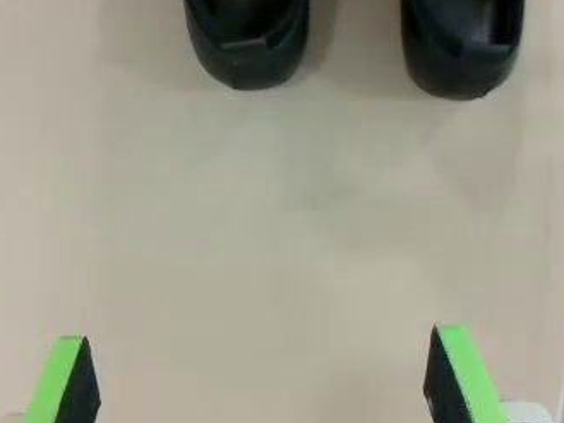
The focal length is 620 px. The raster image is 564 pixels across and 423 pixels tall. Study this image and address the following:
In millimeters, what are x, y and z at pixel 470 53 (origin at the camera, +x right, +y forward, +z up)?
(97, 303, 79)

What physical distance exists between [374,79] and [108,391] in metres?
0.296

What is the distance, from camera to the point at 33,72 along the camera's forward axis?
0.416 metres

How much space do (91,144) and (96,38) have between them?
0.246ft

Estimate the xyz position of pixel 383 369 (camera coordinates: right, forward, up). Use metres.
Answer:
(0.072, 0.430, -0.112)

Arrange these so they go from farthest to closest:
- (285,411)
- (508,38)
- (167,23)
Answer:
(285,411) → (167,23) → (508,38)

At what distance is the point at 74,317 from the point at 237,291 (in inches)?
4.86

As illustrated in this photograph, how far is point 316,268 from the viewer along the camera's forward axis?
423 millimetres

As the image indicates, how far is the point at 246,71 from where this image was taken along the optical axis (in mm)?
337

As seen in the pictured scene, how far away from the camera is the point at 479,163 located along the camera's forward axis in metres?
0.409

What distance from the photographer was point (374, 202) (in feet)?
1.364

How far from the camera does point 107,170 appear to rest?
42.3cm

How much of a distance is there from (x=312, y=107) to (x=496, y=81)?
0.128m

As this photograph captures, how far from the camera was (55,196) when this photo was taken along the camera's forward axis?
427 mm

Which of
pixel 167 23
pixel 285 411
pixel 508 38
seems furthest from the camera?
pixel 285 411

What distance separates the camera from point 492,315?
421 millimetres

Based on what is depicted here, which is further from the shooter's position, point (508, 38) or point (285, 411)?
point (285, 411)

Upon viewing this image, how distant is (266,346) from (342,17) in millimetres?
231

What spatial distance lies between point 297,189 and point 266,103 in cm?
6.1

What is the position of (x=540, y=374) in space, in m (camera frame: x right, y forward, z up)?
(0.191, 0.425, -0.122)

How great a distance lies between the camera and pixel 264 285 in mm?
427

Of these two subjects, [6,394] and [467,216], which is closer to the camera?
[467,216]

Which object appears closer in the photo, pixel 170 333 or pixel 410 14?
pixel 410 14
